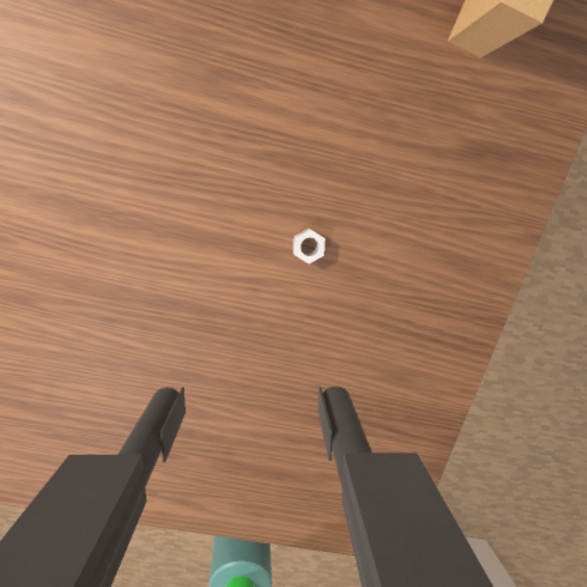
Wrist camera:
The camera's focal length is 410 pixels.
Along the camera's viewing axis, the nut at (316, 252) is 45.4 centimetres out.
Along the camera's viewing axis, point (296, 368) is 50.2 centimetres out.
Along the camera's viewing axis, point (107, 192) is 43.0 centimetres out.
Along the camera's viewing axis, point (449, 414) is 53.9 centimetres out.
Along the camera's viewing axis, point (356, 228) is 46.6 centimetres out.
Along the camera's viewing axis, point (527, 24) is 35.4 centimetres out.
